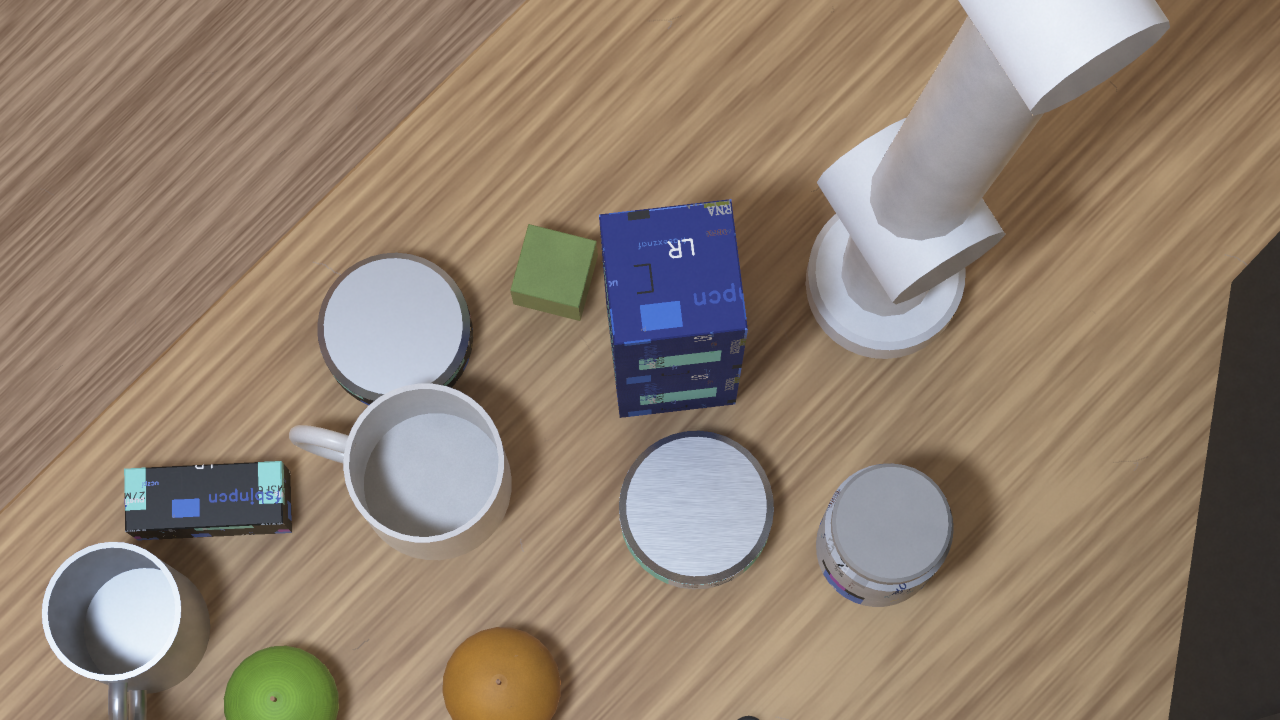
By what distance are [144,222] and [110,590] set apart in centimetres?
85.6

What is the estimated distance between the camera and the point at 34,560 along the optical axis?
64.73 inches

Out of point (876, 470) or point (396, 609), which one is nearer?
point (876, 470)

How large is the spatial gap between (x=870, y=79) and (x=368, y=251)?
0.997 feet

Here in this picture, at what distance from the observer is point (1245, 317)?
1601 mm

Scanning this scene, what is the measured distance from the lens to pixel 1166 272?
5.479ft

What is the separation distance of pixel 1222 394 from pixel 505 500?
401 mm

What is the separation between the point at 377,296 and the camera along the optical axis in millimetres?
1634

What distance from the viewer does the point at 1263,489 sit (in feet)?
4.785

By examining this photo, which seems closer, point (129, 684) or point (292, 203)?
point (129, 684)

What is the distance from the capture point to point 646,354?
1.471m

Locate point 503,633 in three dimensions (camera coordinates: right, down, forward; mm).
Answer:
(-74, 148, 1590)

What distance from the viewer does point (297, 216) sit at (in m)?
2.450

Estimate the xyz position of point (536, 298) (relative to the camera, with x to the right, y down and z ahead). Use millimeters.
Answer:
(-57, -34, 1633)

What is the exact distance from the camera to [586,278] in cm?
163.2

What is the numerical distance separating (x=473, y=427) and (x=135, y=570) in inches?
8.02
